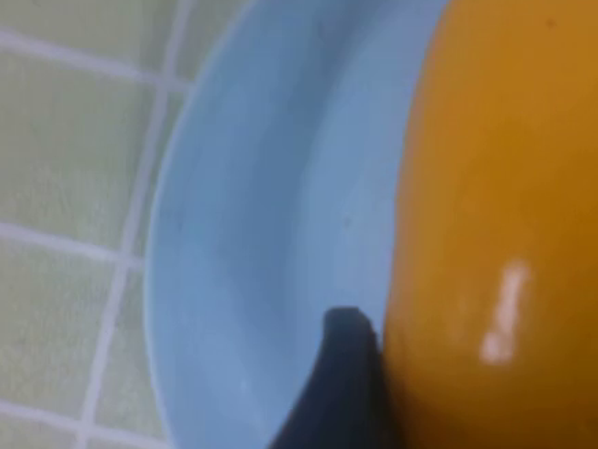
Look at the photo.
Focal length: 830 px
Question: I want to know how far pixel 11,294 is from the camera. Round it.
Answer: Estimated at 19 cm.

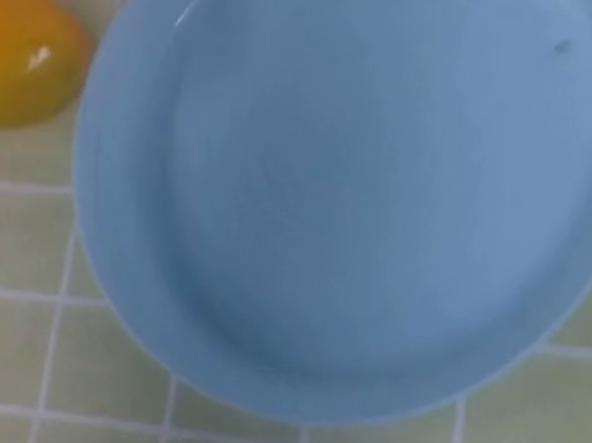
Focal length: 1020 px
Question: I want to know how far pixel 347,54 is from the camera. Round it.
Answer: Estimated at 35 cm.

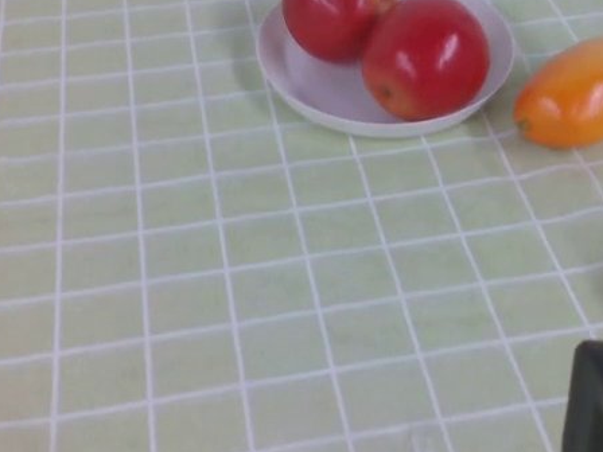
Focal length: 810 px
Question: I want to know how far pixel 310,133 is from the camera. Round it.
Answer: Estimated at 55 cm.

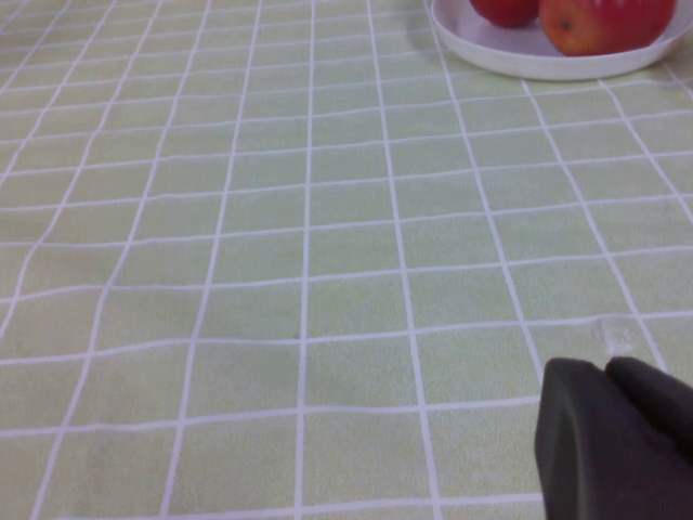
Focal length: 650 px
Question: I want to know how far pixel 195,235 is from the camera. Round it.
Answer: Estimated at 35 cm.

